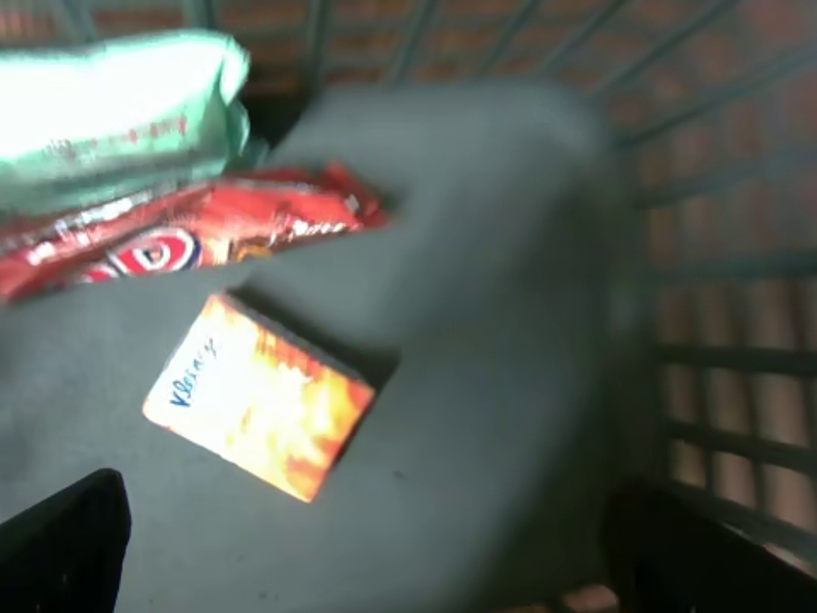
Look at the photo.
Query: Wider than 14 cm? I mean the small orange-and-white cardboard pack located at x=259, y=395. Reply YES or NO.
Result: NO
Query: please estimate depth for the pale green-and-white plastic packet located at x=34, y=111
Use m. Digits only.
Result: 0.16
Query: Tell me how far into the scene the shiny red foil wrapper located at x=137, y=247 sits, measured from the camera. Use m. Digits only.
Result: 0.21
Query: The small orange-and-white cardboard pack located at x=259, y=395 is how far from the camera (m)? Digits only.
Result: 0.21
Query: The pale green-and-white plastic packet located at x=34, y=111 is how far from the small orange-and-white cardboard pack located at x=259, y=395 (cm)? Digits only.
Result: 12
